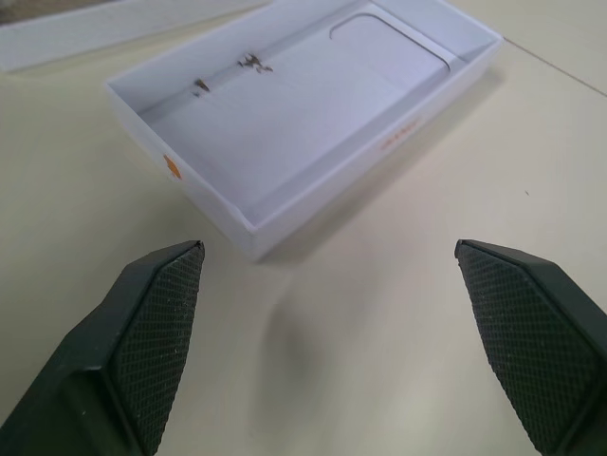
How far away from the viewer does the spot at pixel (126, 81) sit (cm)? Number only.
17.6
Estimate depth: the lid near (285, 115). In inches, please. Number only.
8.0
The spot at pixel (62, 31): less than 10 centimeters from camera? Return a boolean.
False
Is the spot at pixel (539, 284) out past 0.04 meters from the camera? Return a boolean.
True
